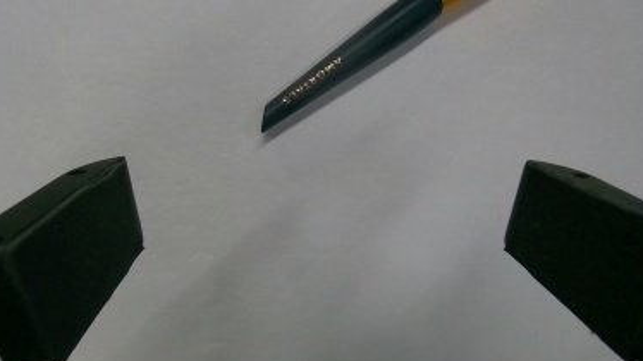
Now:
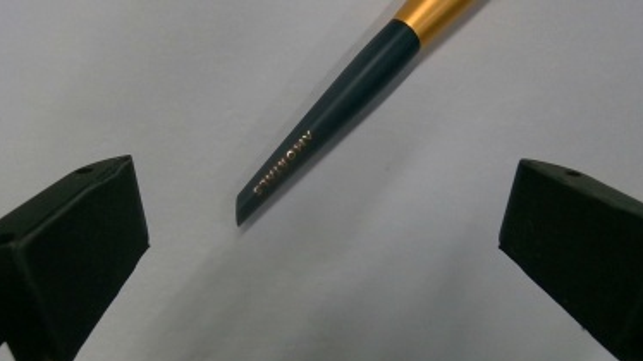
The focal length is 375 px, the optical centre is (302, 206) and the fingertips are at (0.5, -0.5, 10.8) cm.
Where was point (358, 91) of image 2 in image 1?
[387, 33]
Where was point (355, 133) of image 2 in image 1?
[378, 75]
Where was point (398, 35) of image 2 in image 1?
out of view
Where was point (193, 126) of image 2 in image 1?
[234, 48]
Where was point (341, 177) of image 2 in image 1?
[361, 110]
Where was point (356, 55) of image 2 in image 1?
[388, 7]
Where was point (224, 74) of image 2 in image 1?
[268, 11]
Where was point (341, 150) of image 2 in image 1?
[364, 87]
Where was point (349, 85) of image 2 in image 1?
[380, 26]
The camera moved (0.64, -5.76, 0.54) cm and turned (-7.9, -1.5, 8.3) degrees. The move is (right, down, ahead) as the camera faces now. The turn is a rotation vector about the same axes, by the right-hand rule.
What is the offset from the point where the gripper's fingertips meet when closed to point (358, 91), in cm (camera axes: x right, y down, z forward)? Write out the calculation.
Match in image 1: (387, 33)
Lens distortion: small
Without the rotation = (387, 33) rotated by (7.9, 1.5, -8.3) degrees = (373, -48)
Shift in y = -48 - 91 = -139 px
Pixels from centre = -48 - 206 = -254 px
Depth = (focal length * move down - pixels from centre * move ahead) / shift = (375 * (-5.76) - (-254) * 0.54) / (-139) = (-2160 - (-137.16)) / (-139) = -2022.84 / (-139) = 14.6 cm
Right of the camera = (x - centre x) * depth / focal length = (358 - 302) * 14.6 / 375 = 2.2 cm
Down from the camera = (y - centre y) * depth / focal length = (91 - 206) * 14.6 / 375 = -4.5 cm
Offset = (right, down, depth) - fingertips = (2.2, -4.5, 14.6) - (0.5, -0.5, 10.8) = (1.7, -4.0, 3.8) cm
Between the fingers? no
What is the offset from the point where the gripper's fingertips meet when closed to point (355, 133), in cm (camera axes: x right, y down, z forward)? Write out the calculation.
Match in image 1: (378, 75)
Lens distortion: small
Without the rotation = (378, 75) rotated by (7.9, 1.5, -8.3) degrees = (368, 2)
Shift in y = 2 - 133 = -131 px
Pixels from centre = 2 - 206 = -204 px
Depth = (focal length * move down - pixels from centre * move ahead) / shift = (375 * (-5.76) - (-204) * 0.54) / (-131) = (-2160 - (-110.16)) / (-131) = -2049.84 / (-131) = 15.6 cm
Right of the camera = (x - centre x) * depth / focal length = (355 - 302) * 15.6 / 375 = 2.2 cm
Down from the camera = (y - centre y) * depth / focal length = (133 - 206) * 15.6 / 375 = -3.0 cm
Offset = (right, down, depth) - fingertips = (2.2, -3.0, 15.6) - (0.5, -0.5, 10.8) = (1.7, -2.5, 4.8) cm
Between the fingers? no
